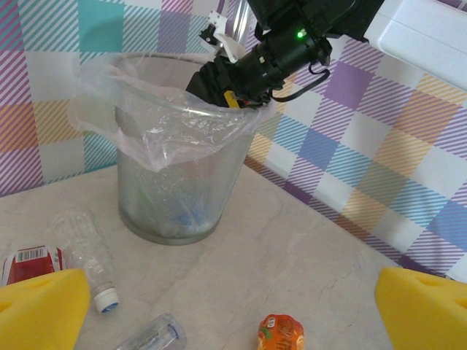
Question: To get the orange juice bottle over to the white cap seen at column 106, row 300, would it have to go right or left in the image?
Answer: left

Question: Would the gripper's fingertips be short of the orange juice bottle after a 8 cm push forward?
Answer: yes

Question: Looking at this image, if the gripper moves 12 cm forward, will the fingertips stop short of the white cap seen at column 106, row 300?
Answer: yes

